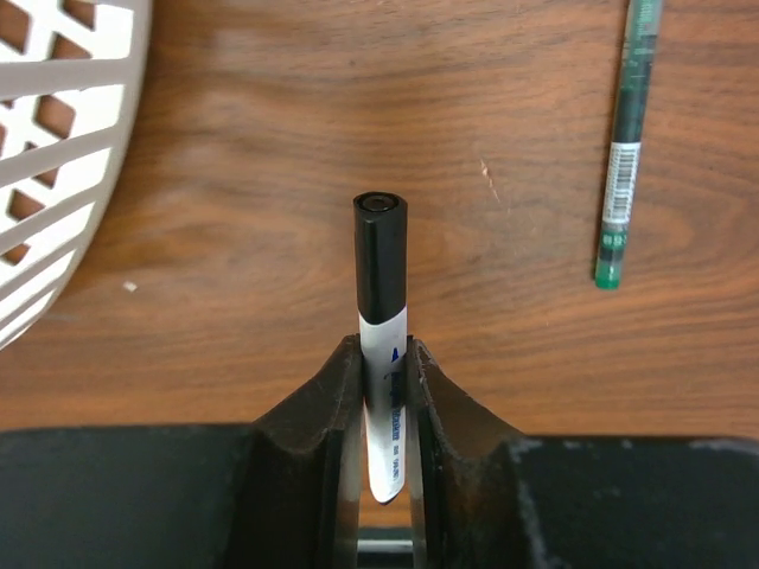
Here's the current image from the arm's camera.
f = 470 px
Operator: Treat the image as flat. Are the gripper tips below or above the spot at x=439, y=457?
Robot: above
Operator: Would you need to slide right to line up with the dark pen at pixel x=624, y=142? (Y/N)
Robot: Y
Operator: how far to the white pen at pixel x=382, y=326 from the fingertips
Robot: 35 mm
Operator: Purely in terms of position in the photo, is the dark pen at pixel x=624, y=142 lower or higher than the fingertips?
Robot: higher
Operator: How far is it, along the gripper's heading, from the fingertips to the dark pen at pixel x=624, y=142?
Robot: 65 mm
